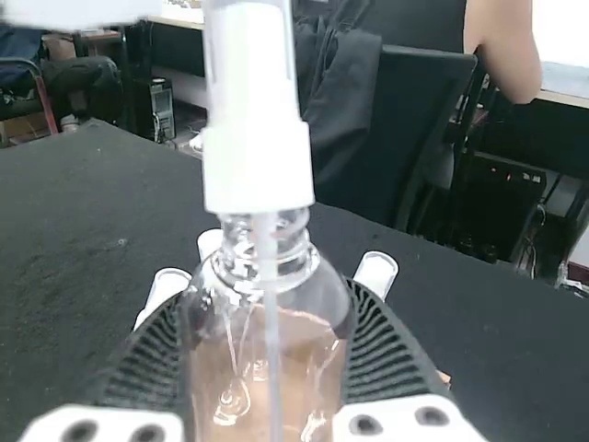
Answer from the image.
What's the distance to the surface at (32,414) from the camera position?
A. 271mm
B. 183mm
A
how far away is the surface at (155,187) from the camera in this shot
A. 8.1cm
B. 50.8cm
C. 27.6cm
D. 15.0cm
B
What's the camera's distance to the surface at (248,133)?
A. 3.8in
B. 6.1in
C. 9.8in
A
